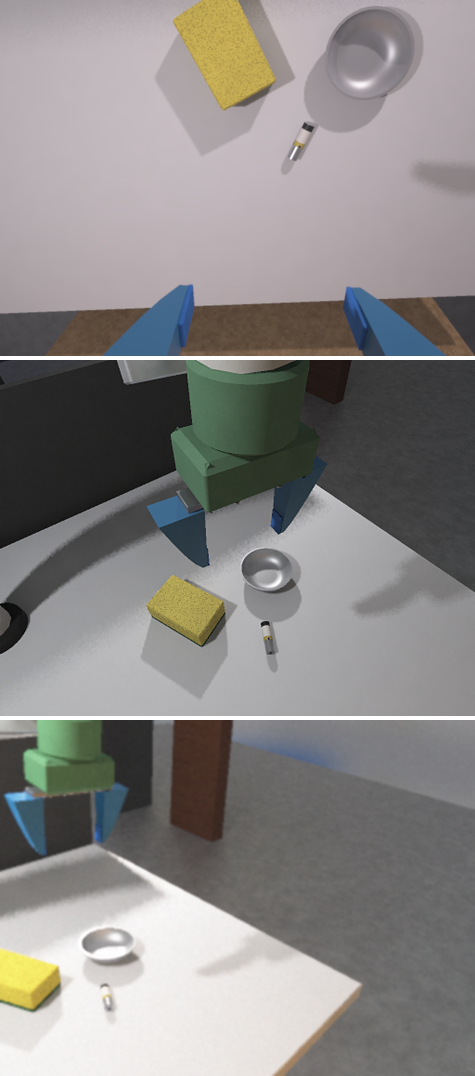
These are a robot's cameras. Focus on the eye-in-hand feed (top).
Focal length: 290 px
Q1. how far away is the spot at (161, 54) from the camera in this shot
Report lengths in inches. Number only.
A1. 14.2

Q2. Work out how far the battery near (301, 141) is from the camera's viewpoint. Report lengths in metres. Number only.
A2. 0.369

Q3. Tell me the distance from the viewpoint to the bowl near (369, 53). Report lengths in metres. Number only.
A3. 0.336

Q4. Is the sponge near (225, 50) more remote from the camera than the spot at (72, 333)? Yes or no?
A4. No

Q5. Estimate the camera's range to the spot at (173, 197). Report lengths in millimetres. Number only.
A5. 429

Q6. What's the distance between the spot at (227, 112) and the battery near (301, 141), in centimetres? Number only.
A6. 10.1

